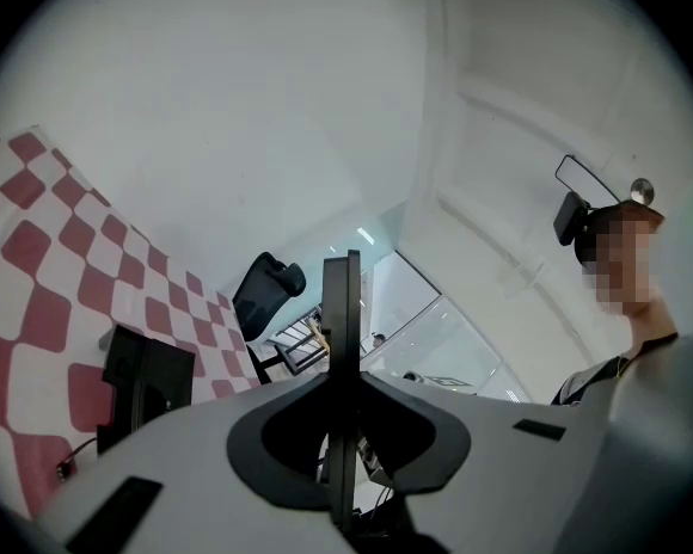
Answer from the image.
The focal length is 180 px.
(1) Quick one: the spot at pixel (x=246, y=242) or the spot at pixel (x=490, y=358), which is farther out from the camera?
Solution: the spot at pixel (x=490, y=358)
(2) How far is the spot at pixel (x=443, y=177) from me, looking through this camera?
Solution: 1.98 m
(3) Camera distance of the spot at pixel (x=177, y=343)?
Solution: 0.27 m
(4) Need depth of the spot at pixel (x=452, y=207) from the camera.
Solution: 2.31 m
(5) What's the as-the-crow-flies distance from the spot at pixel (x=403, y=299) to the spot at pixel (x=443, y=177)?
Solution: 1.66 m
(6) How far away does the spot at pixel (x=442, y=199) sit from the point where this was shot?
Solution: 2.38 m
